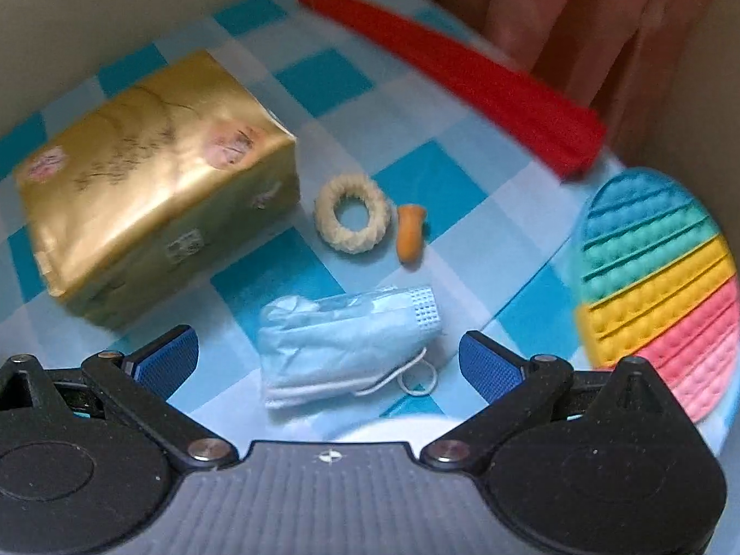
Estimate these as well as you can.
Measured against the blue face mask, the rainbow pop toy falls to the right in the image.
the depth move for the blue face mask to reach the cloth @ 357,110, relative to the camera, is farther
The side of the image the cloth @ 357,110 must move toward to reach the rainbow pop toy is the right.
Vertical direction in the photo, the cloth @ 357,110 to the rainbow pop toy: down.
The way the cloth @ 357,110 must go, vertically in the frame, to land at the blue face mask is down.
